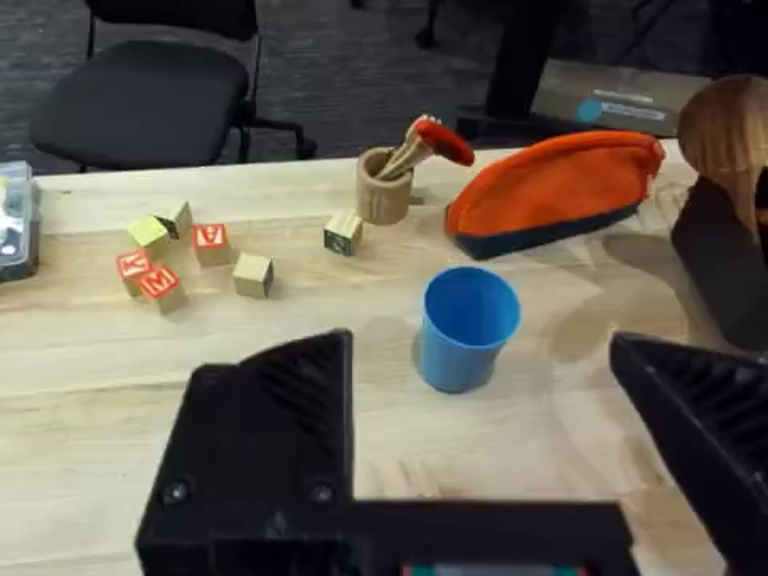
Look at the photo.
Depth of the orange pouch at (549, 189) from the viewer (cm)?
58.2 cm.
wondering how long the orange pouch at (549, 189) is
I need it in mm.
233 mm.
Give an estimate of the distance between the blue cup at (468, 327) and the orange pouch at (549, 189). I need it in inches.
6.9 in.
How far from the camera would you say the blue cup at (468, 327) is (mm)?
520 mm.
